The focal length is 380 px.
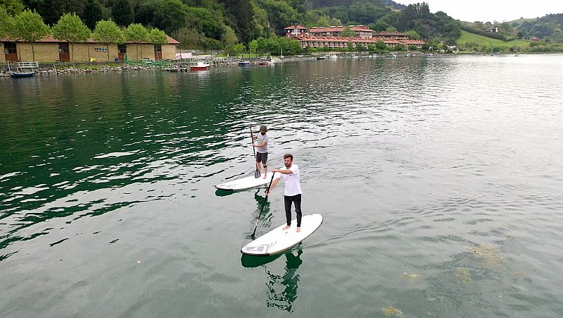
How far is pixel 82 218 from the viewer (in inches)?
644

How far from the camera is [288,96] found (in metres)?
55.0

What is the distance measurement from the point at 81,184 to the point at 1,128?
18609mm

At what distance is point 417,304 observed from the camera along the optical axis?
1093 centimetres

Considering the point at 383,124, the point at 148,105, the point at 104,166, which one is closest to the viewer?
the point at 104,166

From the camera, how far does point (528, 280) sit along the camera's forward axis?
12070 millimetres

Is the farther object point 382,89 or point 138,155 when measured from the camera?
point 382,89

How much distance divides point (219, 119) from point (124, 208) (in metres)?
21.9

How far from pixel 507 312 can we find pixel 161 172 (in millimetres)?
17842

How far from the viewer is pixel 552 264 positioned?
12969mm

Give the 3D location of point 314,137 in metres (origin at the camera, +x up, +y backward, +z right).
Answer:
(1.75, -30.69, 2.62)

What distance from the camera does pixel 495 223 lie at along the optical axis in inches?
621

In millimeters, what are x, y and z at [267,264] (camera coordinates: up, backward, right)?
(-3649, -13250, -499)

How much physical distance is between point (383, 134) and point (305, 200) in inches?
610

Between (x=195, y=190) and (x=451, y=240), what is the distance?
11944 mm

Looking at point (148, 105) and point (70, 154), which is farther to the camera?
point (148, 105)

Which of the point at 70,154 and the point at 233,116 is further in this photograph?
the point at 233,116

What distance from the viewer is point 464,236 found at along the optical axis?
14.7m

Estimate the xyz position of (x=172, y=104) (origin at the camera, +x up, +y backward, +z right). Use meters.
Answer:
(6.57, -46.47, -13.18)

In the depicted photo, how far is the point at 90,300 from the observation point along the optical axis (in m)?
11.2

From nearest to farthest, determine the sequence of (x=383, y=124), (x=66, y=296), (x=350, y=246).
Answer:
(x=66, y=296)
(x=350, y=246)
(x=383, y=124)

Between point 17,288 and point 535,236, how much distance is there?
1816 centimetres

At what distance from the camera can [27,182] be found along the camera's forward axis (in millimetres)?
20422
